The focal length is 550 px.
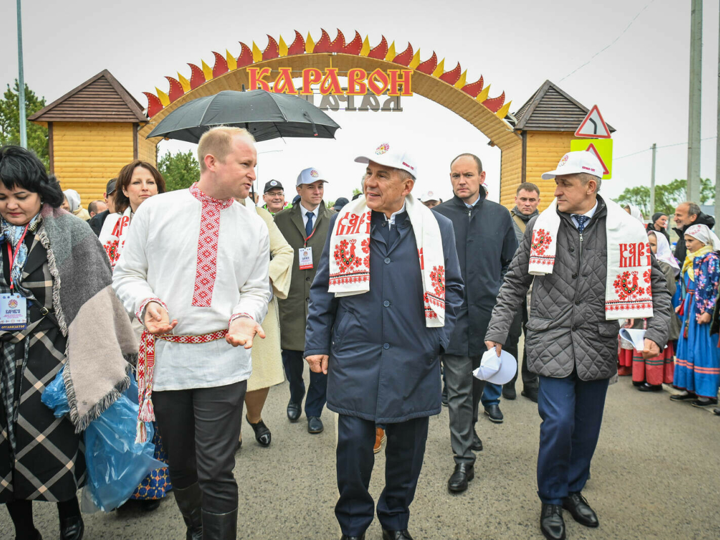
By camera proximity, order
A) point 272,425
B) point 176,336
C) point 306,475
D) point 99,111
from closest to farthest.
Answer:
point 176,336, point 306,475, point 272,425, point 99,111

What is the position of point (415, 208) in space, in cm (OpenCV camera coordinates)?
(30, -33, 295)

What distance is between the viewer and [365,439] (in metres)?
2.84

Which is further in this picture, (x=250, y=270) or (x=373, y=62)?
(x=373, y=62)

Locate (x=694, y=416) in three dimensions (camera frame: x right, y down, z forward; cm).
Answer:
(330, 144, 545)

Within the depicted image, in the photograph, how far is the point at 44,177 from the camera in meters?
2.82

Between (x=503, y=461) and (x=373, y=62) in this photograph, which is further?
(x=373, y=62)

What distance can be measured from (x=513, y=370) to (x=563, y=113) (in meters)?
13.4

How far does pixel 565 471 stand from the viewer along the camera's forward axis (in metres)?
3.25

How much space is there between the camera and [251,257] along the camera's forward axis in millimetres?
2739

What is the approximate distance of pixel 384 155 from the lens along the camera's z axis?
278cm

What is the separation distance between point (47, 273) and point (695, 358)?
19.9 feet

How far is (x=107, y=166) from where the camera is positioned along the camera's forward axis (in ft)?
45.9

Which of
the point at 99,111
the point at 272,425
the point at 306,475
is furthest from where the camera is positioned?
the point at 99,111

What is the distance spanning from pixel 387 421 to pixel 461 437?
139cm

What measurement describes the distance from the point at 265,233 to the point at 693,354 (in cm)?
520

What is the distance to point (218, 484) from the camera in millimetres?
2556

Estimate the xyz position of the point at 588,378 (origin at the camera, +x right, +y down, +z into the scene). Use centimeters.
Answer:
(133, 63, 321)

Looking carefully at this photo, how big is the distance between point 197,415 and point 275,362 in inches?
70.8

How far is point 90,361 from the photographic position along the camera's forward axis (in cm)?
279

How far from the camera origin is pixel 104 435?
9.65 feet

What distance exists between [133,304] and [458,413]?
2460 millimetres

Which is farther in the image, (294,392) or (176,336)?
(294,392)
